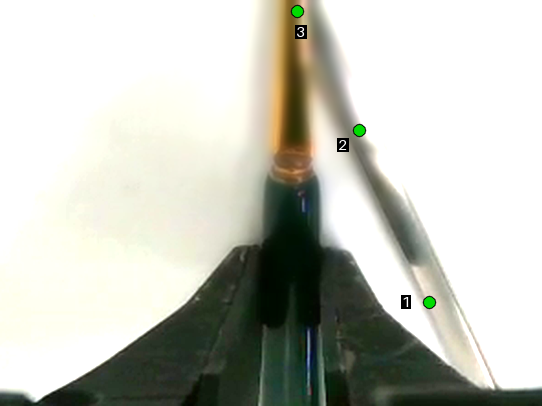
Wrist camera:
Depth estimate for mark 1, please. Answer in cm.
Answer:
15.4
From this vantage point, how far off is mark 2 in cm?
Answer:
13.6
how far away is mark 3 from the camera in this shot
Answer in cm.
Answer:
12.2
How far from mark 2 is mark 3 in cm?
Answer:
2.7
